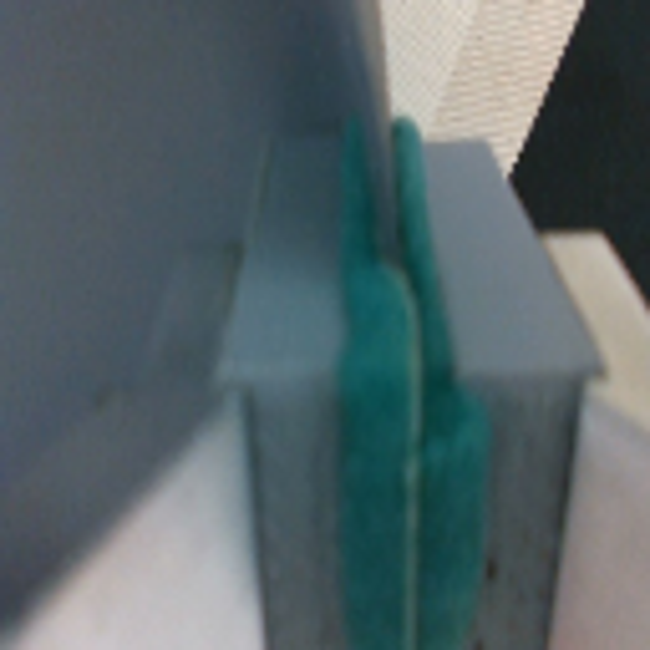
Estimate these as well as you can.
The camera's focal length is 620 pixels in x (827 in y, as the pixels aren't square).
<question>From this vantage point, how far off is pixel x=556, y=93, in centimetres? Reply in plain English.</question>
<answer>The distance between the lens and pixel x=556, y=93 is 24.0 centimetres.</answer>
